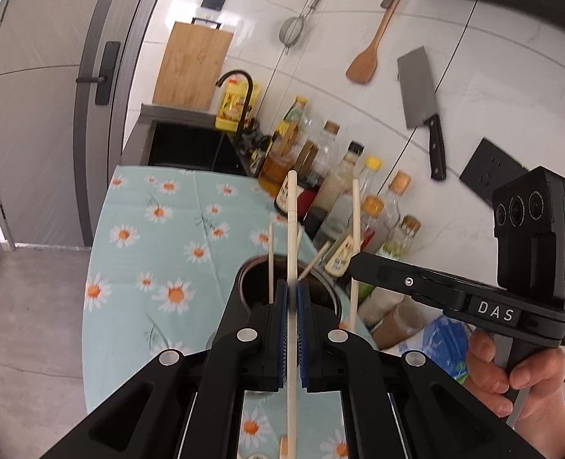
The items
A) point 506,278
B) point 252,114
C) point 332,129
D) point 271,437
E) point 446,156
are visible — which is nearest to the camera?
point 506,278

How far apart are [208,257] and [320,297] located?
0.25 meters

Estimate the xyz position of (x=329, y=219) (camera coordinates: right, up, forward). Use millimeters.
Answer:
(102, 21, 542)

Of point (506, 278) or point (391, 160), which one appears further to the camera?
point (391, 160)

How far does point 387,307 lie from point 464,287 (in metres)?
0.33

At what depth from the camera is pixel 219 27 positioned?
736 mm

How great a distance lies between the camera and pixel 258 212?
616 mm

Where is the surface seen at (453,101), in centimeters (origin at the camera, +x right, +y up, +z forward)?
(31.0, 23.4, 33.3)

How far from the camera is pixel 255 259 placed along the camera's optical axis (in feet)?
0.82

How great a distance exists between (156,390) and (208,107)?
110.6 centimetres

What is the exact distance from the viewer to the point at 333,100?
0.63m

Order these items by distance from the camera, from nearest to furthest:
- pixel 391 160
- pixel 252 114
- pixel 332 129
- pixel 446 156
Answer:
pixel 446 156, pixel 391 160, pixel 332 129, pixel 252 114

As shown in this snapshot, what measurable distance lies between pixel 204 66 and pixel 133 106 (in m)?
0.35

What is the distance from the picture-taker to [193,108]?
931 millimetres

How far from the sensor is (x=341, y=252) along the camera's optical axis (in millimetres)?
448

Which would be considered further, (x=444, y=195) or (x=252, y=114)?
(x=252, y=114)

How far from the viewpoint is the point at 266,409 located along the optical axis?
26.5cm

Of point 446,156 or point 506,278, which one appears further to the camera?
point 446,156

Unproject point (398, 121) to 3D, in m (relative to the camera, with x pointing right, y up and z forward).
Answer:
(0.243, 0.228, 0.449)

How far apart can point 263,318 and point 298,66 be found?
3.103 feet

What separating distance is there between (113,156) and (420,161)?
1.20m

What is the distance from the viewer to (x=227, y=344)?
75 mm

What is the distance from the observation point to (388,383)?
0.06 m
